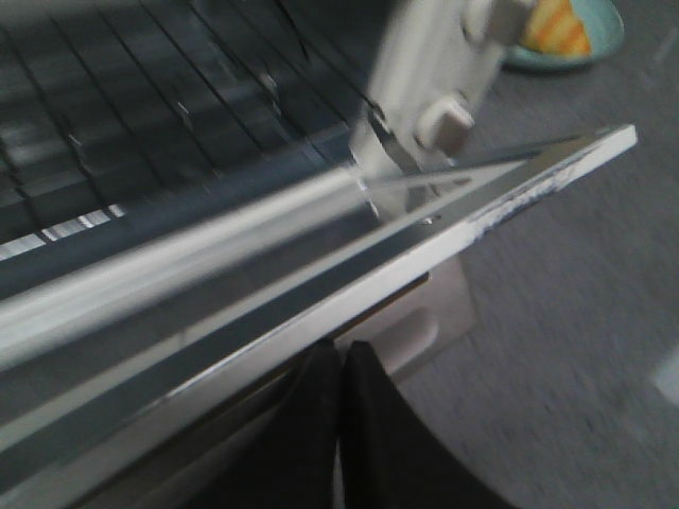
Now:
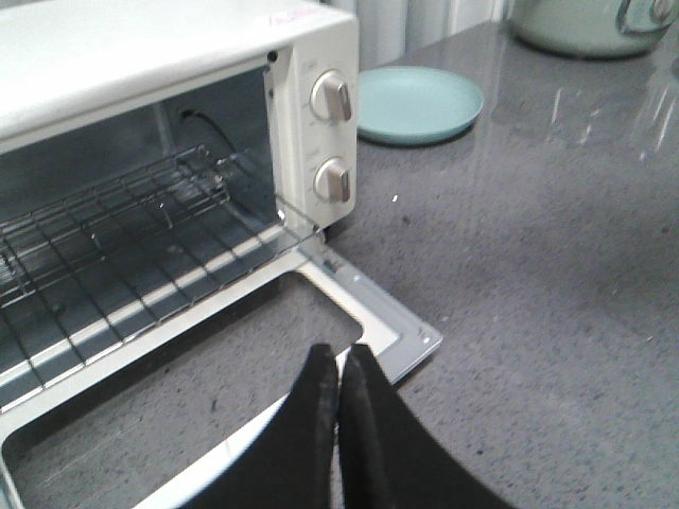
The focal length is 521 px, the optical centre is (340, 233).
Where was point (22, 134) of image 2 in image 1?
out of view
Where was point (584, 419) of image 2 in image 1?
out of view
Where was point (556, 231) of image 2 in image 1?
out of view
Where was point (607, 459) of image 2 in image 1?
out of view
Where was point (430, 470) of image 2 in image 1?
on the gripper
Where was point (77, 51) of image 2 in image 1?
out of view
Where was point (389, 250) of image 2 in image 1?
hidden
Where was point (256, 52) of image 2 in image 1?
out of view
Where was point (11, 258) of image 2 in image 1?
out of view
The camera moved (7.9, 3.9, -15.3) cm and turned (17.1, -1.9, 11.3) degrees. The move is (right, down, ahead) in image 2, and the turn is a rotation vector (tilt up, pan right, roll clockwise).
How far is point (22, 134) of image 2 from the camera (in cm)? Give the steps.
Same point in image 1: out of view, so can't triangulate
Depth: about 26.4 cm
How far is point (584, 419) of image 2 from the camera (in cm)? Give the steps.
Same point in image 1: out of view, so can't triangulate
Depth: about 35.1 cm
